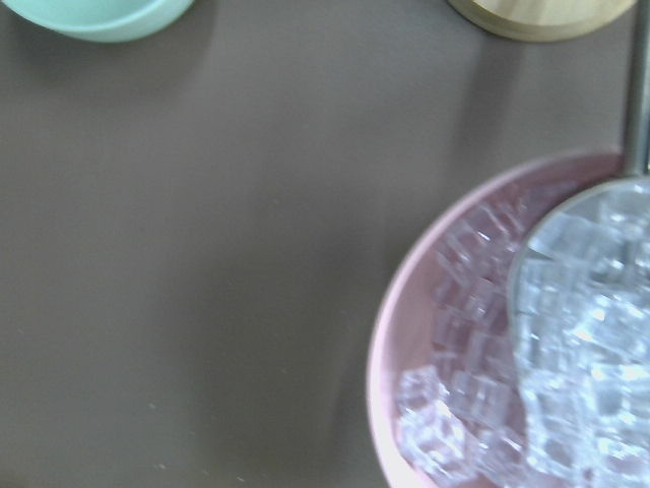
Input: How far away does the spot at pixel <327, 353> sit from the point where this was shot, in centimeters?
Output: 30.1 centimeters
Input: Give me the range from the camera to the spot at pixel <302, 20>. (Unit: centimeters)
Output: 30.1 centimeters
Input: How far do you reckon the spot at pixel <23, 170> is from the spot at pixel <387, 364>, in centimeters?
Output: 26.6 centimeters
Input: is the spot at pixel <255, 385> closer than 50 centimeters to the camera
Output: yes
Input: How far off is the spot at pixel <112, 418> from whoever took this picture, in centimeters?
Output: 30.8 centimeters
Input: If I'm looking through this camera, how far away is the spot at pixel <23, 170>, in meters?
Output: 0.310 meters
